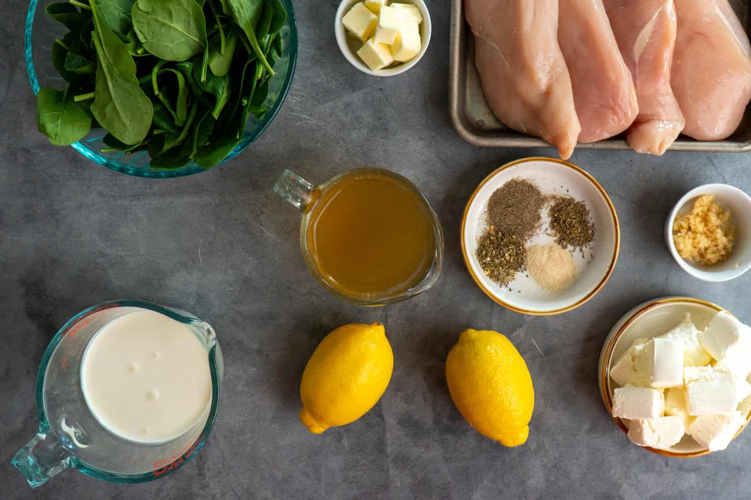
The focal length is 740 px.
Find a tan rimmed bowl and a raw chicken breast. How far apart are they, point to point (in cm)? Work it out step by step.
Tan rimmed bowl: pixel (659, 325), depth ≈ 59.8 cm
Raw chicken breast: pixel (588, 38), depth ≈ 55.1 cm
Difference in the image plane ≈ 23.1 cm
Depth difference = 59.8 - 55.1 = 4.7 cm
Distance = √(difference in the image plane² + depth difference²) = √(23.1² + 4.7²) = 23.6 cm
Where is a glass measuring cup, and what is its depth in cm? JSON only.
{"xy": [78, 420], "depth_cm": 54.5}
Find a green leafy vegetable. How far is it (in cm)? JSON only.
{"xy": [117, 87], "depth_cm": 46.1}
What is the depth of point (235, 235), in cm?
60.1
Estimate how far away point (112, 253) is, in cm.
60.1
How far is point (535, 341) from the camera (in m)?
0.609
